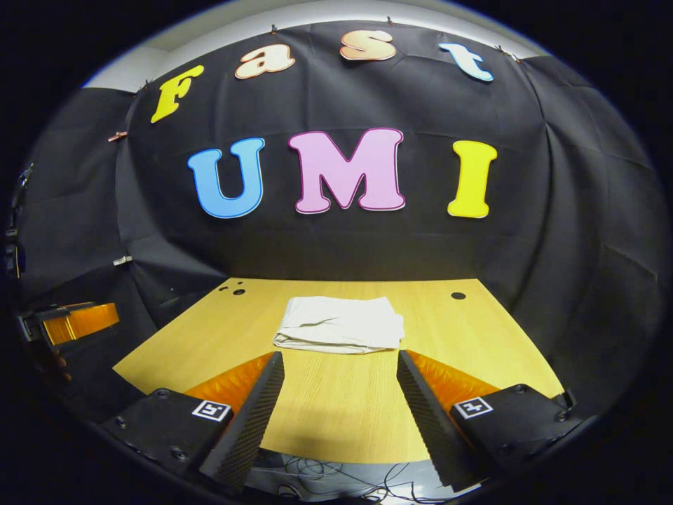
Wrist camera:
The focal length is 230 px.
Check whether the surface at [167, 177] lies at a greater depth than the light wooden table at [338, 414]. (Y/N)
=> Y
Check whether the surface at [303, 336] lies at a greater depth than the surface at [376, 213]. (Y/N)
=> N
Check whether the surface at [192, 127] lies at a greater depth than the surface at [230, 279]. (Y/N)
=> N
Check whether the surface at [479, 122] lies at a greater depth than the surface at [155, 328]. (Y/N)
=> N
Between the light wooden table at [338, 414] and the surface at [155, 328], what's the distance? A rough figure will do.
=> Roughly 113 centimetres in a straight line.
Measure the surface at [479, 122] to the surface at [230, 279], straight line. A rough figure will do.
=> 123 centimetres or so.
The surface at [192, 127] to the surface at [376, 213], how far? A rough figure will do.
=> It's about 76 centimetres.
